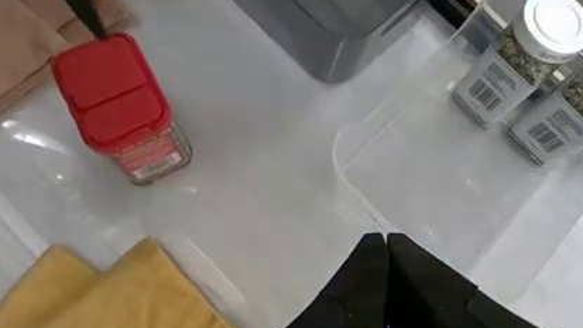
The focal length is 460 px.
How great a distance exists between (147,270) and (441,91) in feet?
0.846

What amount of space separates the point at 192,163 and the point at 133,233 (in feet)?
0.205

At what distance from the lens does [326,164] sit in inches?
13.57

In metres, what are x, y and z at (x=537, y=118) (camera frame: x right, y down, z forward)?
(0.175, -0.033, 0.307)

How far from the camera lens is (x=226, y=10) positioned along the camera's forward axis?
1.245ft

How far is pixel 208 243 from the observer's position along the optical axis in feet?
1.065

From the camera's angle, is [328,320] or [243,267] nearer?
[328,320]

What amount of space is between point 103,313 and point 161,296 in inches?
1.38

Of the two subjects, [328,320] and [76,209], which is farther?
[76,209]

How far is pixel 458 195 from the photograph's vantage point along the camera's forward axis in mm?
341

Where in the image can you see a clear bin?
[506,187]

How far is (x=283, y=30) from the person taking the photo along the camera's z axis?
34.0 centimetres

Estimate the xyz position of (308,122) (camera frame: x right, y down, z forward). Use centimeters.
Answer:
(1.4, -3.2, 35.4)

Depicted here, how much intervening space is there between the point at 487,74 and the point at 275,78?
0.159 metres

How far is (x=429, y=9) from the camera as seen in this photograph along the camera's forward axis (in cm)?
38.9

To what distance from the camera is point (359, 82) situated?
0.366m

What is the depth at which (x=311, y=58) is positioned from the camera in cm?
34.2

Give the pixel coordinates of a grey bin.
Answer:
[308,3]

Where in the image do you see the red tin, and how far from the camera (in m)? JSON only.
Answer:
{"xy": [117, 109], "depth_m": 0.262}

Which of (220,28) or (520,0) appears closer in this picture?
(520,0)
